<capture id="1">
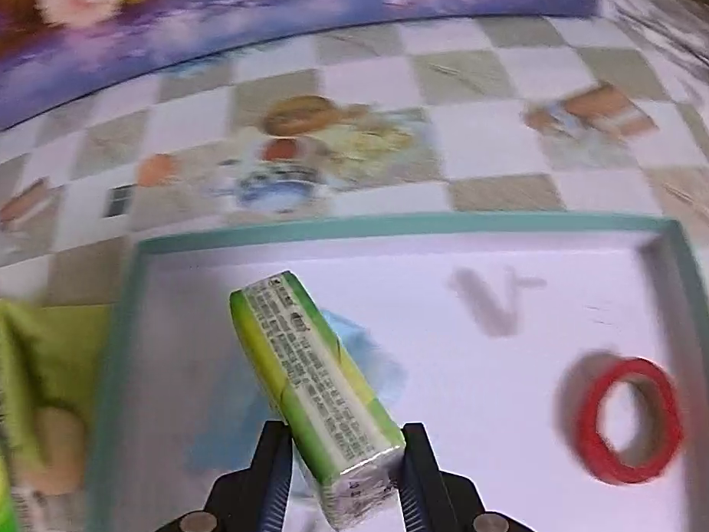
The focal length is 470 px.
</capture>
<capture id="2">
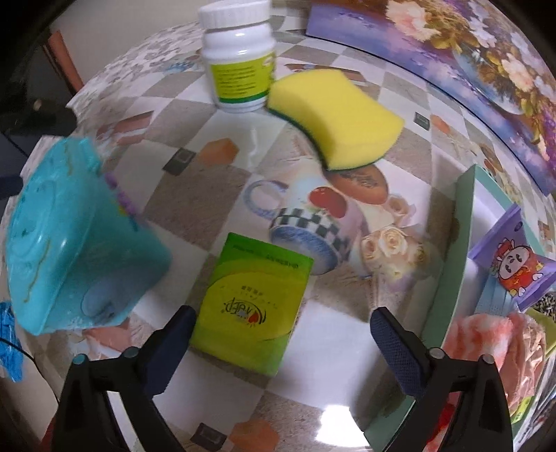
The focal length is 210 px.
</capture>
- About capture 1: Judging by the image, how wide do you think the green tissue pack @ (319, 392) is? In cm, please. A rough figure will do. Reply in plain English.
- My estimate is 2 centimeters.
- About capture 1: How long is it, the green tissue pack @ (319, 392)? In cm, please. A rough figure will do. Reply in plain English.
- I'd say 7 centimeters.
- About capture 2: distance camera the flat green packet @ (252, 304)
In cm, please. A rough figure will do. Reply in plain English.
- It's about 10 centimeters away.
